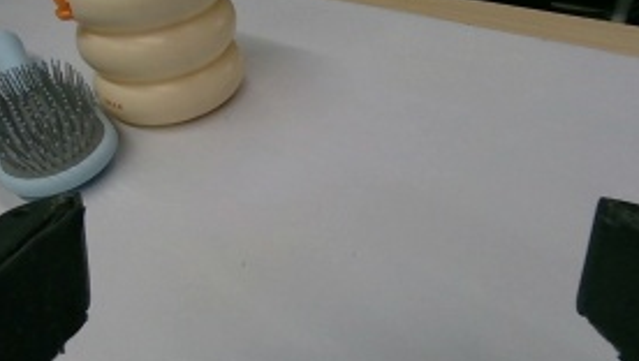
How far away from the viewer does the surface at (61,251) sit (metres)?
0.076 metres
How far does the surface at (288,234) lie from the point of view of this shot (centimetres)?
24.6 centimetres
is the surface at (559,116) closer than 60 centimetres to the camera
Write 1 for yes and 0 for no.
1
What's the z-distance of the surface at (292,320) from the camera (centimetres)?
21.0 centimetres
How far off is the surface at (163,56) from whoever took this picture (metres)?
0.286 metres
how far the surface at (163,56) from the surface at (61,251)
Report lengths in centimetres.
23.1 centimetres
